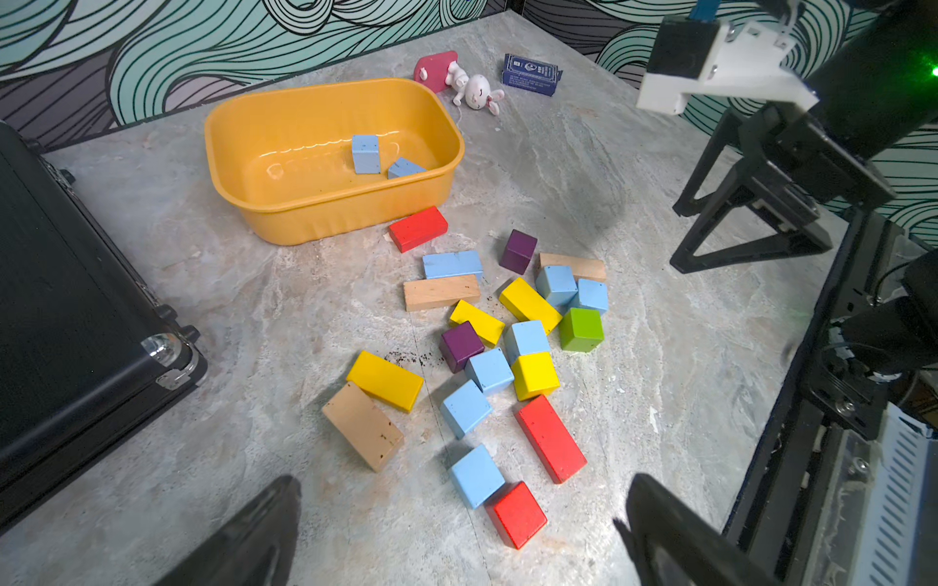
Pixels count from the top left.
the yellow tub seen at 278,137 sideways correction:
21.8 centimetres to the left
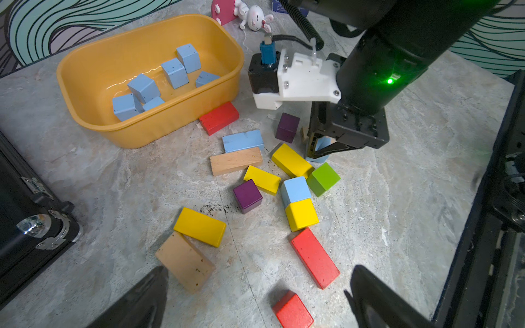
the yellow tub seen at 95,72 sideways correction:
26.2 centimetres to the left
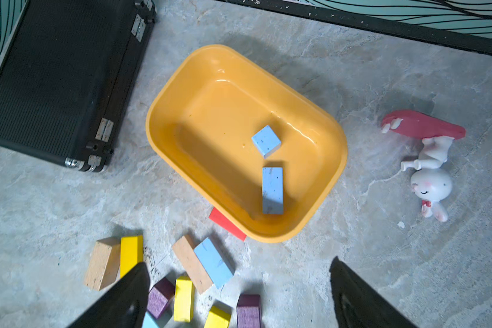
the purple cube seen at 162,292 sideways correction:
10.1 centimetres to the left
